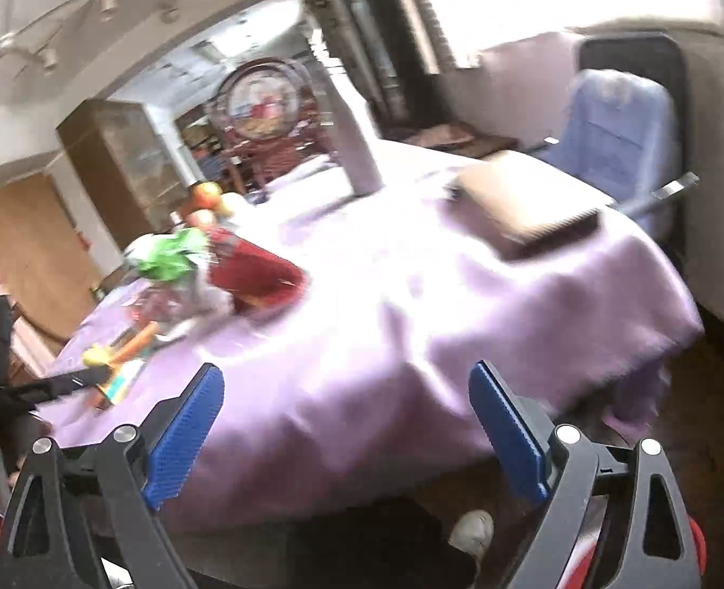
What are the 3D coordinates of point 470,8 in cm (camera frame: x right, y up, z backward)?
(46.5, 114.8, -90.8)

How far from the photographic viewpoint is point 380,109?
222.6 centimetres

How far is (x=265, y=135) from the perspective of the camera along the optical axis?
683 millimetres

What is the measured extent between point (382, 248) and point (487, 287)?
0.446ft

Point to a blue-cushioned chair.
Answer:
(619,140)

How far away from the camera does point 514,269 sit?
19.0 cm

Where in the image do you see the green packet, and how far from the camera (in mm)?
(169, 253), 297 mm

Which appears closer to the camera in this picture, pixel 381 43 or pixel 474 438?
pixel 474 438

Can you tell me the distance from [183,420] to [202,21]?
9.022ft

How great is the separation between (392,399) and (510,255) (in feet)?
0.399

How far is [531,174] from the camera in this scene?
0.247m

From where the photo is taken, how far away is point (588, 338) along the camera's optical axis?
0.495ft

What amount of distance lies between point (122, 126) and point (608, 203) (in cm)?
308.4

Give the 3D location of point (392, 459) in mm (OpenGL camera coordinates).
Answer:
(17, -87, -158)

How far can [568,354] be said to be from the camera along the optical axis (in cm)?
15.2

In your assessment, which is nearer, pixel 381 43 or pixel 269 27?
pixel 381 43

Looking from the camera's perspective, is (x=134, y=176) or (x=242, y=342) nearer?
(x=242, y=342)

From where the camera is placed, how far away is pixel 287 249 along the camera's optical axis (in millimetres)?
440

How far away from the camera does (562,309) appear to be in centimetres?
15.4

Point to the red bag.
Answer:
[255, 270]
